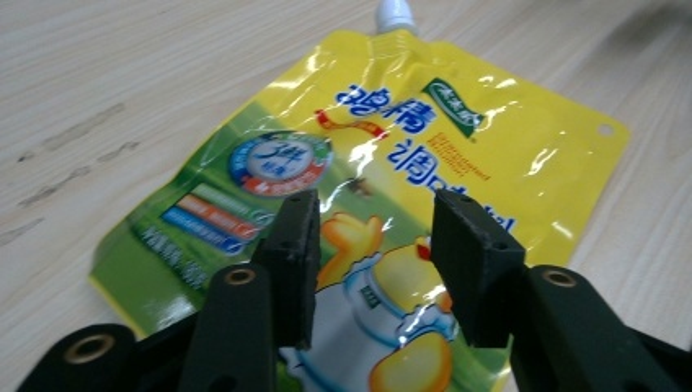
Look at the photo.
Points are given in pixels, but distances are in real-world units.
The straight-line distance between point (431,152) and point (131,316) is 13 centimetres.
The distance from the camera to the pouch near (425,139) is 16 centimetres.
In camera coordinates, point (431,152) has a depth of 15 centimetres.
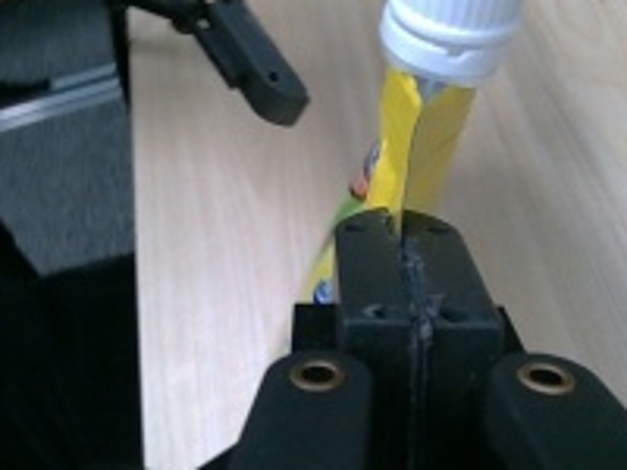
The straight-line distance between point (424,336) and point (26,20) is 156 centimetres.
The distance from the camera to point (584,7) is 35 centimetres.
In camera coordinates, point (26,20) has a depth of 143 centimetres.
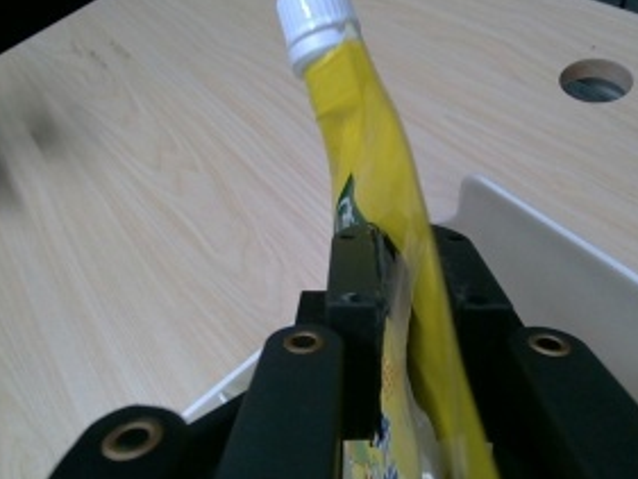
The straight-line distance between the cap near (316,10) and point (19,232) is 40 centimetres.
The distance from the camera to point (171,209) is 38 centimetres.
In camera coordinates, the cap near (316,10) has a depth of 9 centimetres.
